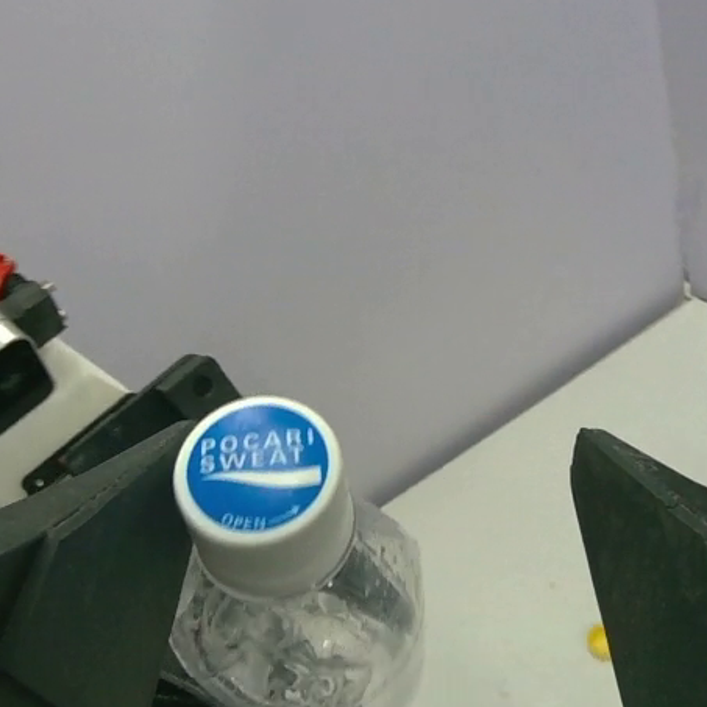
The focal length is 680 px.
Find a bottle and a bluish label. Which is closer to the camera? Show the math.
Bottle: at (297, 629), depth ≈ 17.9 cm
Bluish label: at (256, 470), depth ≈ 11.9 cm
Compare the depths: 11.9 < 17.9
Closer: bluish label
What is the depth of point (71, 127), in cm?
53.5
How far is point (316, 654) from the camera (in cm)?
18.3
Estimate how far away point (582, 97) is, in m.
0.77
